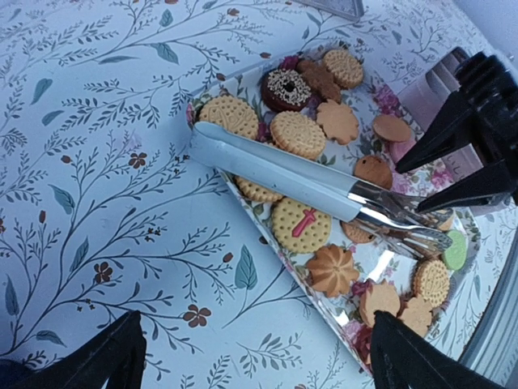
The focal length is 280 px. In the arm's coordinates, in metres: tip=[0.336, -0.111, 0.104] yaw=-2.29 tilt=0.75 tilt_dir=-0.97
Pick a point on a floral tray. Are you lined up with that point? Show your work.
Floral tray: at (376, 262)
Going straight down, the gripper lands at: (225, 300)
Gap right in the picture ≈ 0.131 m
Gap up in the picture ≈ 0.024 m
Picture right, in the arm's axes = (cos(yaw), sin(yaw)) = (cos(-2.29), sin(-2.29)) = (-0.659, -0.752)
Picture up, in the arm's axes = (-sin(yaw), cos(yaw)) = (0.752, -0.659)
Move = gap right · picture right + gap up · picture up = 0.131 · (-0.659, -0.752) + 0.024 · (0.752, -0.659) = (-0.068, -0.114) m
New position = tip + move = (0.336, -0.111) + (-0.068, -0.114) = (0.268, -0.225) m
Distance to move = √((-0.068)² + (-0.114)²) = 0.133 m
Lined up (within 0.02 m)? 0.133 ≥ 0.02, so no
